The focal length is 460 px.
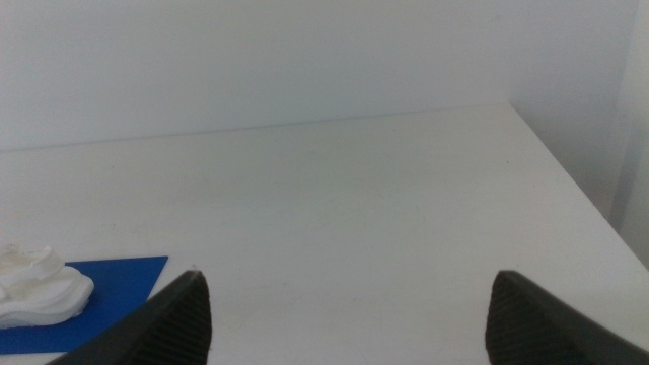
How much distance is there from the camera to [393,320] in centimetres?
31.9

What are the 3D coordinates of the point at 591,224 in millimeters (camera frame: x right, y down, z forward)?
(231, 34, 389)

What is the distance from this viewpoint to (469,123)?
1.945 ft

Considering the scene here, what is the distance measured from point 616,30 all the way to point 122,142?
0.677m

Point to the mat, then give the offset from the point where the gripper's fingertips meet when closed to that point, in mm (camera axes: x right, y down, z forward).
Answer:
(116, 284), offset (-177, 52, 268)

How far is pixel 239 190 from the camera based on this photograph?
50.3 centimetres

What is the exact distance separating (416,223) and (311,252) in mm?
99

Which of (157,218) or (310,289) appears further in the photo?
(157,218)

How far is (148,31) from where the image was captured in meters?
0.584

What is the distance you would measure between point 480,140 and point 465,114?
0.083 metres

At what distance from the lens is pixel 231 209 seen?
471 millimetres

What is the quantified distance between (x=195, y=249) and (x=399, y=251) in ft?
0.597

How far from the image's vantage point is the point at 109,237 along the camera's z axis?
45.1cm

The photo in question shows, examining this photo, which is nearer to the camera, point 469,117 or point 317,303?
point 317,303

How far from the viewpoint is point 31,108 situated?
638mm

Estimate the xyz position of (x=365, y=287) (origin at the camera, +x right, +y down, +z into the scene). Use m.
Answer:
(0.037, 0.079, 0.352)

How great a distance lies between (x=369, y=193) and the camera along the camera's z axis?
46.6cm
